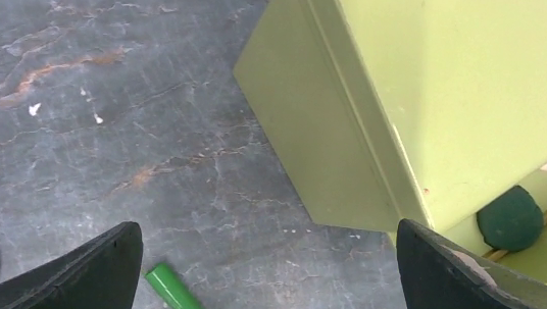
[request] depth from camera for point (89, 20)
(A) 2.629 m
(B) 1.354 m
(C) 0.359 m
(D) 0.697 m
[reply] C
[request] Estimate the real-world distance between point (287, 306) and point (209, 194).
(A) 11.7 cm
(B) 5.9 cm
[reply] A
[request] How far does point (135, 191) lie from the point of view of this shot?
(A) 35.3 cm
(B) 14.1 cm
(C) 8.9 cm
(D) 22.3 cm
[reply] A
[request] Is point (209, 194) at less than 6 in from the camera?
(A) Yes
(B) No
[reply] B
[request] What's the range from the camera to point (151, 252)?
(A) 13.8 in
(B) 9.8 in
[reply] A
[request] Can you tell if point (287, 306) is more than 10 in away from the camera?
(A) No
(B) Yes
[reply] B
